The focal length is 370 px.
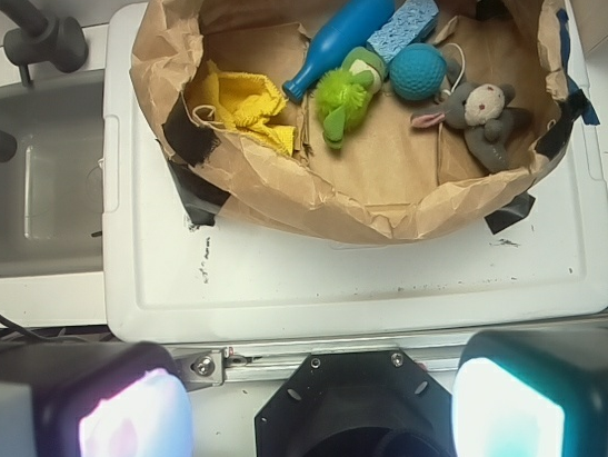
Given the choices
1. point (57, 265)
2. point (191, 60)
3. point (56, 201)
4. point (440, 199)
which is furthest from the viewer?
point (56, 201)

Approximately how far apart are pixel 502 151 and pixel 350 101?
0.386 ft

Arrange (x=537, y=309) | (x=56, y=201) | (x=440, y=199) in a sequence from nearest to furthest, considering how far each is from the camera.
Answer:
1. (x=440, y=199)
2. (x=537, y=309)
3. (x=56, y=201)

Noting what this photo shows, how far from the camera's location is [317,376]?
0.268m

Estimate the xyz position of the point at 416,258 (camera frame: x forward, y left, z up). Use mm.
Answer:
(282, -87, -23)

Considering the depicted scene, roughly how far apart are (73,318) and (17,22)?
25.6 centimetres

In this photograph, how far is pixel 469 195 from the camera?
0.166 metres

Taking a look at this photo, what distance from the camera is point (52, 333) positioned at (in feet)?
1.047

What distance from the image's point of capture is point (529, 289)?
275 mm

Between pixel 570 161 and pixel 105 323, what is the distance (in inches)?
16.42

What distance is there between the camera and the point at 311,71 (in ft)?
0.918

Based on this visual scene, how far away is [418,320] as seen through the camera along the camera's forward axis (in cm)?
27.7

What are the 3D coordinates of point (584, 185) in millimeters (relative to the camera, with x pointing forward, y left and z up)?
(285, -229, 36)

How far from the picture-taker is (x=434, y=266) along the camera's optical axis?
0.922 ft

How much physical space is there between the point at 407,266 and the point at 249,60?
21.1cm

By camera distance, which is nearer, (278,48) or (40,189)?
(278,48)

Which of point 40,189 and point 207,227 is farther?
point 40,189

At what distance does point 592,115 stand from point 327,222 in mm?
136

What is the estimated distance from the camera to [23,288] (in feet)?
1.064

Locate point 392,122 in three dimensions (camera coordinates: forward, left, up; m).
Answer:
(0.292, -0.071, 0.084)

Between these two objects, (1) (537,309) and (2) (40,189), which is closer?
(1) (537,309)

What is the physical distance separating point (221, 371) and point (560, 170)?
314mm

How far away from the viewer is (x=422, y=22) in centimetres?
28.0
